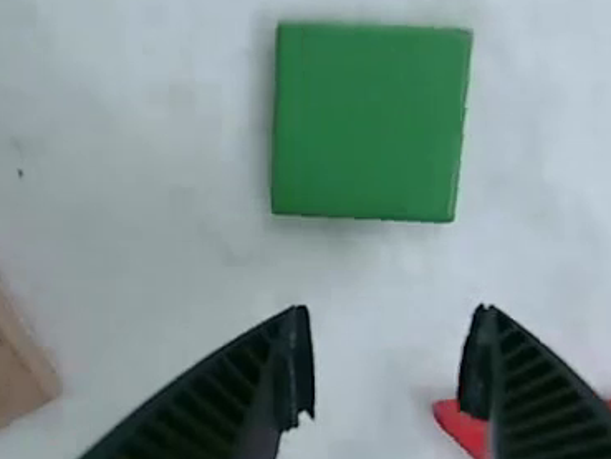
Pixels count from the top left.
Q1. What's the depth of the surface at [361, 0] in this frame? Answer in meters. Tell me briefly.
A1. Roughly 0.139 meters.

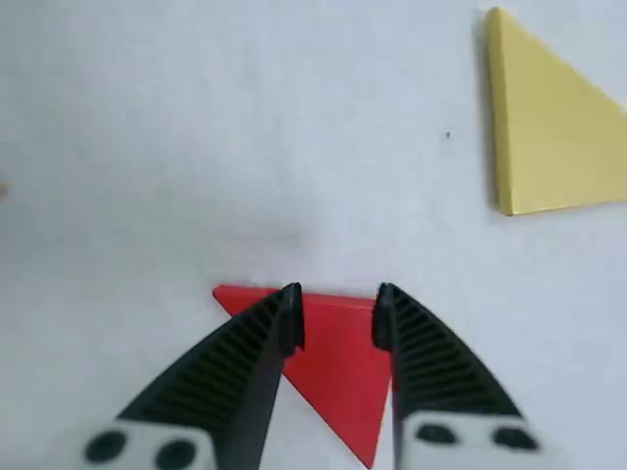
Q2. What's the depth of the surface at [503, 260] in this frame? Answer in meters. Tell me briefly.
A2. Roughly 0.164 meters.

